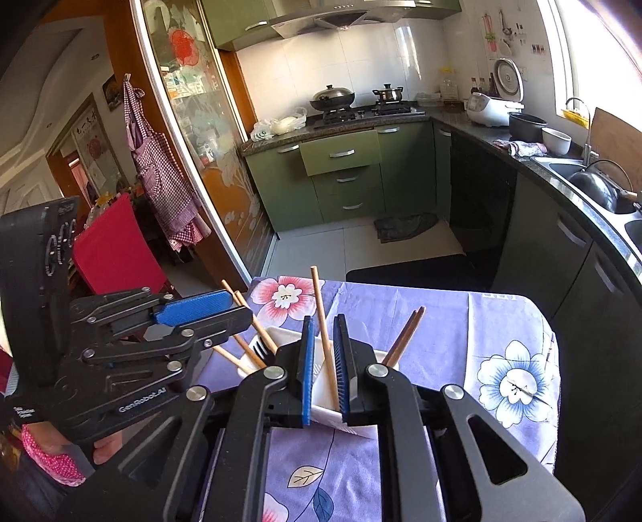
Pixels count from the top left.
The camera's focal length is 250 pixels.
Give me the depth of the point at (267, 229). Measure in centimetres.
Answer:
189.9
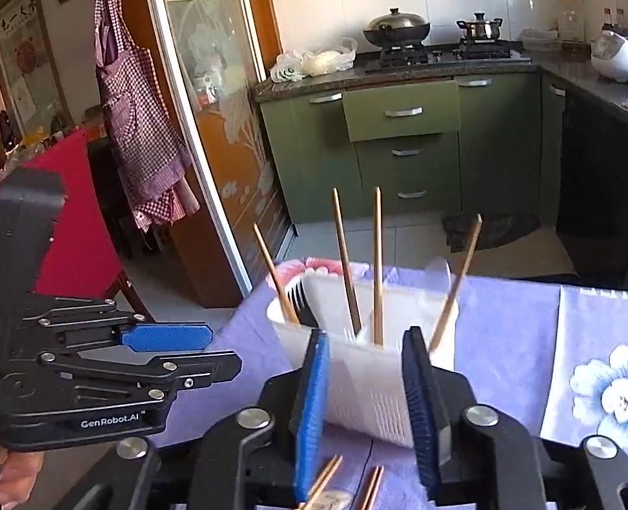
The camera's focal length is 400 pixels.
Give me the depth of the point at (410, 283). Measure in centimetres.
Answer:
54.6
